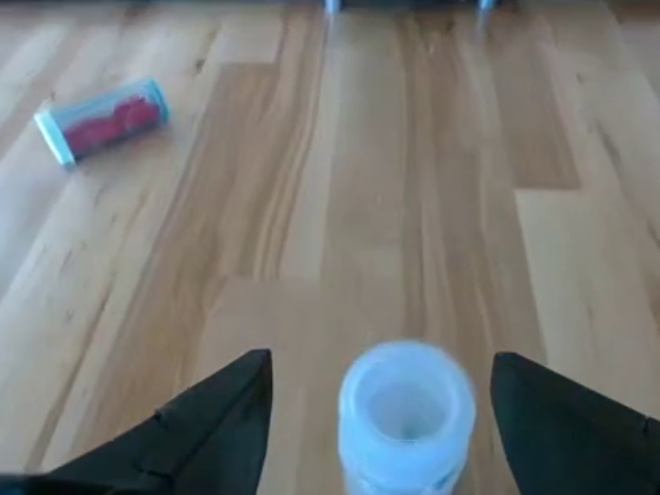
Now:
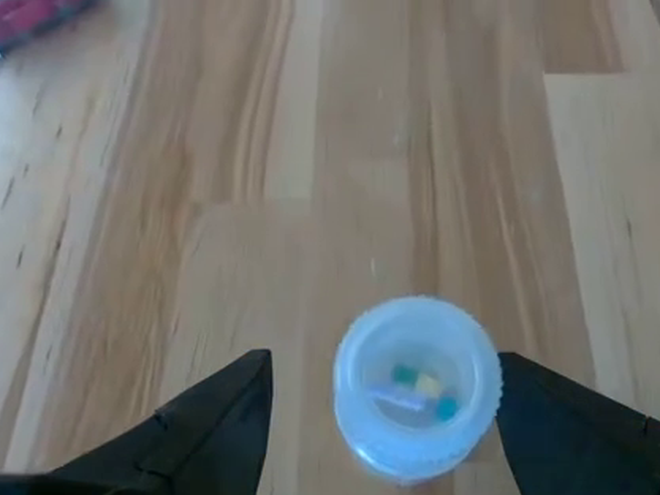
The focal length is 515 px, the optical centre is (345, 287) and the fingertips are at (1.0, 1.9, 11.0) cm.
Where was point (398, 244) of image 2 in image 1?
[391, 315]
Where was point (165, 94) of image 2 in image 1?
[204, 193]
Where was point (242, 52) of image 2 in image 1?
[270, 165]
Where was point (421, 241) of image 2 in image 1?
[411, 315]
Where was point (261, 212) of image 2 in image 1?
[277, 285]
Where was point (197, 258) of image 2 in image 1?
[218, 319]
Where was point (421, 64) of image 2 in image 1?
[415, 177]
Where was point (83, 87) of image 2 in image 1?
[137, 186]
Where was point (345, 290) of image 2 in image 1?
[344, 351]
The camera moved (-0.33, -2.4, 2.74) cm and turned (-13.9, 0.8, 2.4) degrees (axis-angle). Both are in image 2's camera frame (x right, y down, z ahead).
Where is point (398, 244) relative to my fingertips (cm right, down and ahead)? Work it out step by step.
Match in image 1: (391, 315)
Lens distortion: small
Without the rotation = (391, 315) rotated by (13.9, -0.8, -2.4) degrees = (383, 187)
Shift in y = 187 - 244 = -57 px
Pixels from centre = 187 - 287 = -100 px
Depth = (focal length · move down - pixels from centre · move ahead) / shift = (515 · (-2.4) - (-100) · 2.74) / (-57) = (-1236 - (-274)) / (-57) = -962 / (-57) = 16.9 cm
Right of the camera = (x - centre x) · depth / focal length = (398 - 345) · 16.9 / 515 = 1.7 cm
Down from the camera = (y - centre y) · depth / focal length = (244 - 287) · 16.9 / 515 = -1.4 cm
Offset = (right, down, depth) - fingertips = (1.7, -1.4, 16.9) - (1.0, 1.9, 11.0) = (0.7, -3.3, 5.9) cm
Is that point where the fingertips would close? no
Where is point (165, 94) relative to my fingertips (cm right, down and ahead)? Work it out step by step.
Match in image 1: (204, 193)
Lens distortion: small, but the point shifts too little to triangulate reliably
Estimated depth ≈ 20.6 cm
Right of the camera = (x - centre x) · depth / focal length = (165 - 345) · 20.6 / 515 = -7.2 cm
Down from the camera = (y - centre y) · depth / focal length = (94 - 287) · 20.6 / 515 = -7.7 cm
Offset = (right, down, depth) - fingertips = (-7.2, -7.7, 20.6) - (1.0, 1.9, 11.0) = (-8.2, -9.6, 9.6) cm
Is that point where the fingertips would close? no
